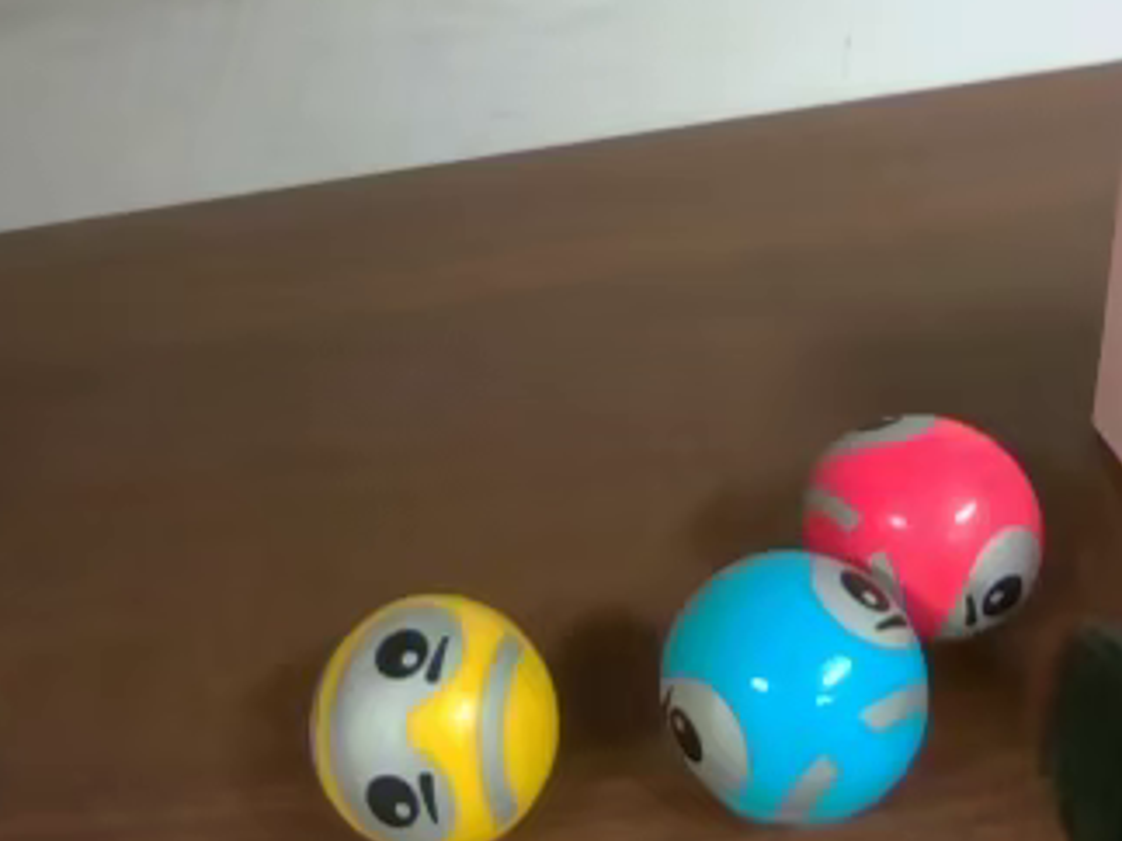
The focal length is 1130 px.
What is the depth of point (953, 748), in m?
0.269
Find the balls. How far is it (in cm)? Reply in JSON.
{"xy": [501, 776], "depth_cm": 24.8}
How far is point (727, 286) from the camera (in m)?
0.472
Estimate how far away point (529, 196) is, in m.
0.581
